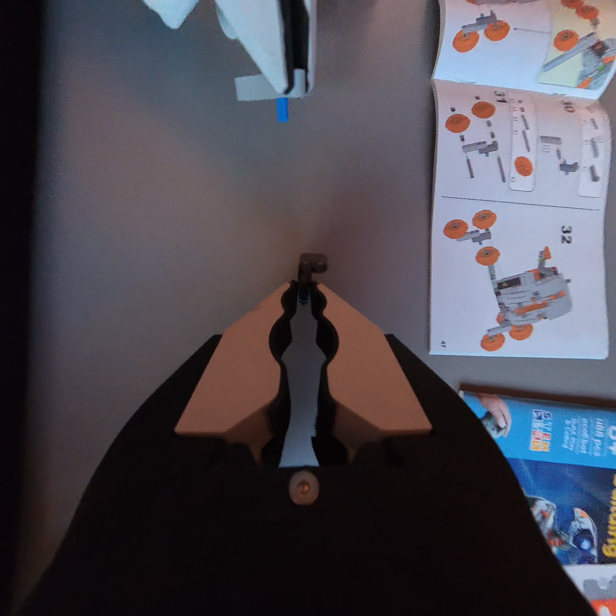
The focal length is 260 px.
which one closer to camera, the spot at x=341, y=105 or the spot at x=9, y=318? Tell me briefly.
The closer one is the spot at x=9, y=318.
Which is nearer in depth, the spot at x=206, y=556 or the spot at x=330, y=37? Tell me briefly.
Should be the spot at x=206, y=556.
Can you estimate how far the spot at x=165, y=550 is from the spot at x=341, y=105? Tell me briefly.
Straight line: 21.9 cm.
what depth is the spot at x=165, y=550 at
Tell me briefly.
Approximately 4.3 cm.
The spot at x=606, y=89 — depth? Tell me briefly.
That's 18.7 cm.
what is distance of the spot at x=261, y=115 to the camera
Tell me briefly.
16.4 cm.
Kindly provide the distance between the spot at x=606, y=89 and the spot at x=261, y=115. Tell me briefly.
About 24.9 cm apart.
